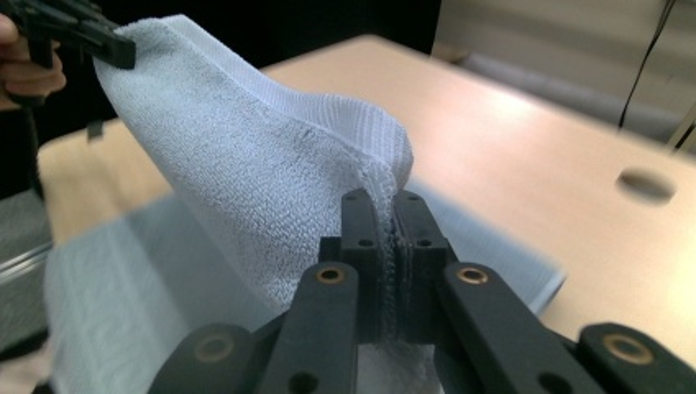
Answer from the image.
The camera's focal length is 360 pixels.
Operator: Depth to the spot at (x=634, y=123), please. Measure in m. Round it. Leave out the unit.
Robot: 1.27
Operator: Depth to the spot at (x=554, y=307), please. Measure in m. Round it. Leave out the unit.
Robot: 0.28
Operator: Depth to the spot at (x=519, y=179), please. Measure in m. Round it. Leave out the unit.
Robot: 0.40
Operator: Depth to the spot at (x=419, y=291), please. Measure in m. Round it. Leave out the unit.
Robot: 0.08
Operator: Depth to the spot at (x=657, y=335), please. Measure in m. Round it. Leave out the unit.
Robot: 0.26
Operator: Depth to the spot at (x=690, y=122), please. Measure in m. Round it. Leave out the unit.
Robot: 1.15
